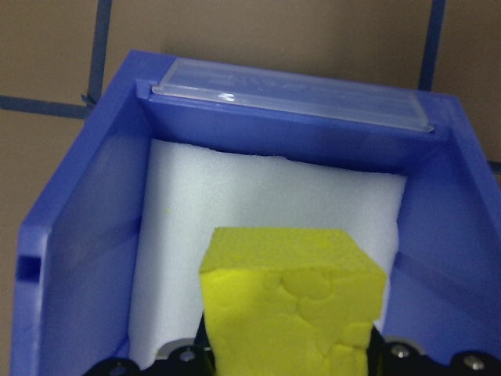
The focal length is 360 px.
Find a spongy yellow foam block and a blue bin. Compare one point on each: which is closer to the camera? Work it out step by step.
Spongy yellow foam block: pixel (293, 295), depth ≈ 11.0 cm
Blue bin: pixel (79, 234), depth ≈ 16.5 cm
Comparison: 11.0 < 16.5
Answer: spongy yellow foam block
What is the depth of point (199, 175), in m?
0.242
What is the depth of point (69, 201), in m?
0.151
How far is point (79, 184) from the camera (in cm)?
15.8
